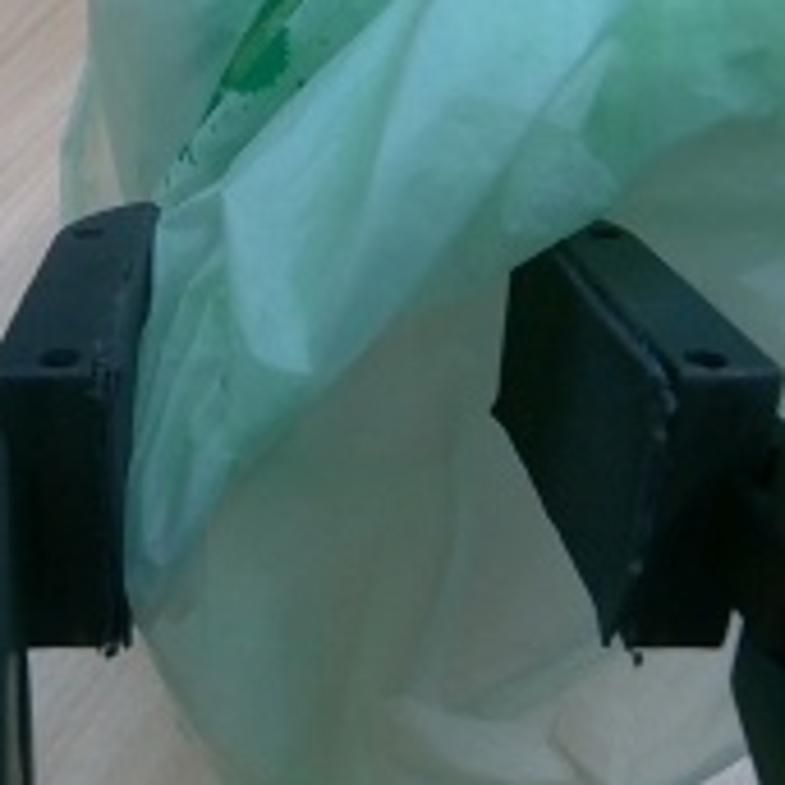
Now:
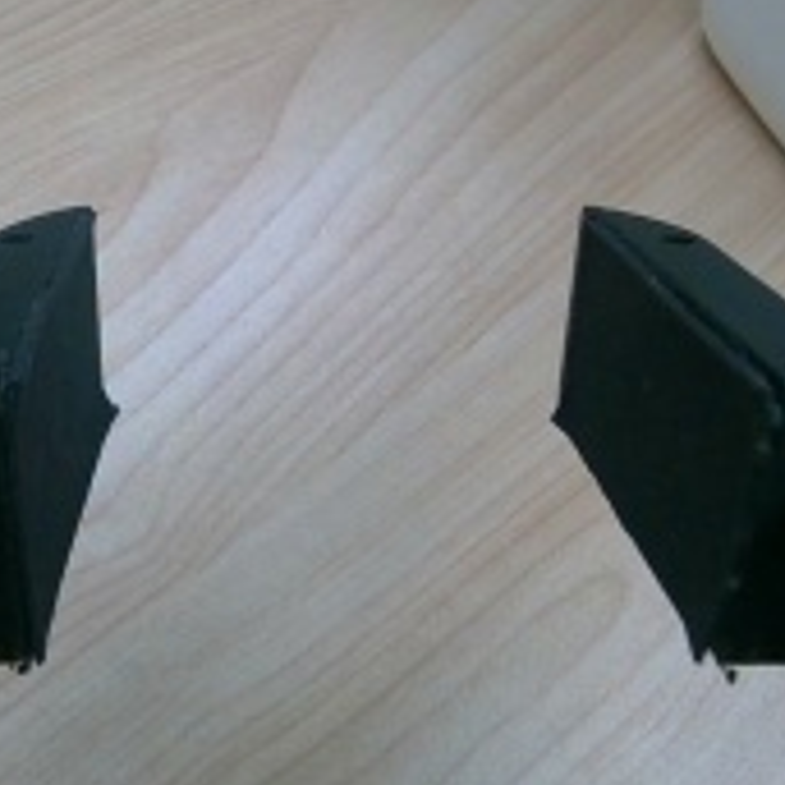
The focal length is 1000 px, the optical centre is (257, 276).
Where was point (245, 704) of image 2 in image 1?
out of view
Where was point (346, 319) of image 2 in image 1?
out of view
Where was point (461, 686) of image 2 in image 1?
out of view
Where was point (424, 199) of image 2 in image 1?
out of view
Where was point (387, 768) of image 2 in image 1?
out of view
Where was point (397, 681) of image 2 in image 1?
out of view
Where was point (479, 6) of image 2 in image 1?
out of view
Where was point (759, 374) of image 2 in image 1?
on the gripper
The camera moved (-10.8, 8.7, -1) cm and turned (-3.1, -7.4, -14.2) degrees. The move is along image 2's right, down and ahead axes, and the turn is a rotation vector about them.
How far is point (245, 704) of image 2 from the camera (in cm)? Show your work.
Match in image 1: out of view, so can't triangulate
Depth ~ 15.5 cm
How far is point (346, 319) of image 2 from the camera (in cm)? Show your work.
Match in image 1: out of view, so can't triangulate
Depth ~ 19.8 cm
